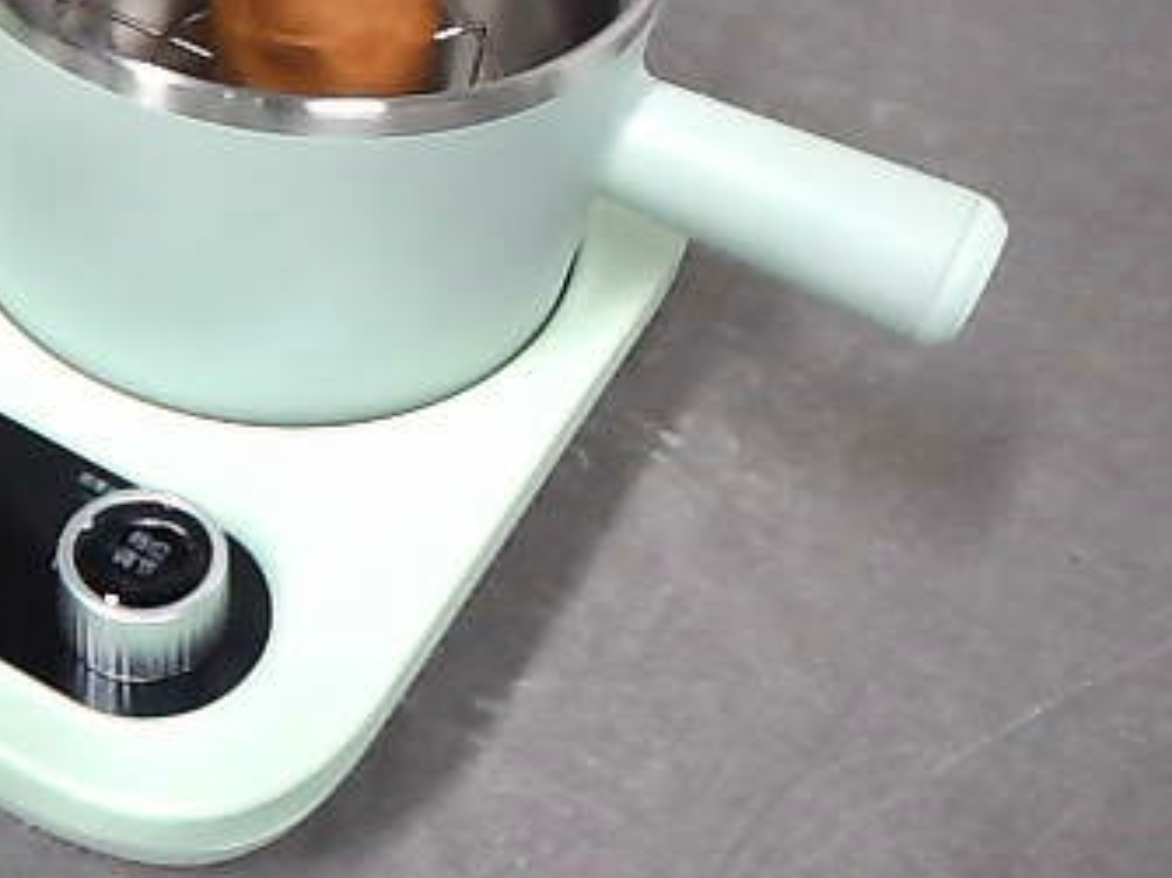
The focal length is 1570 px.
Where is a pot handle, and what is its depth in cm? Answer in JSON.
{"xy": [876, 236], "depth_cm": 31.4}
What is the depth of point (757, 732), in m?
0.38
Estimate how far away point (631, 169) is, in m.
0.33
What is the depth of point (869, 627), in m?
0.40
